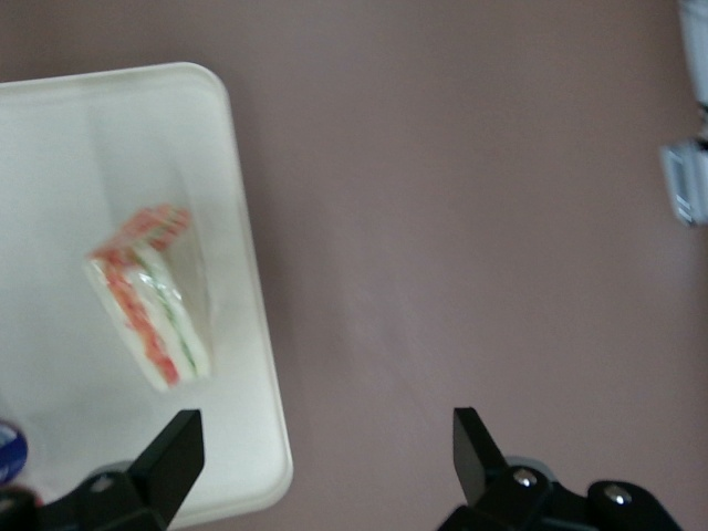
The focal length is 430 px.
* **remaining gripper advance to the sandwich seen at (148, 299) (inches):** 5
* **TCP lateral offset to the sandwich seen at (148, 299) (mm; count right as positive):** -132
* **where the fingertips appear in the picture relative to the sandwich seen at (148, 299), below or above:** below
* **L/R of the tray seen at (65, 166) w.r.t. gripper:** left
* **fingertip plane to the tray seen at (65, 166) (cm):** 21
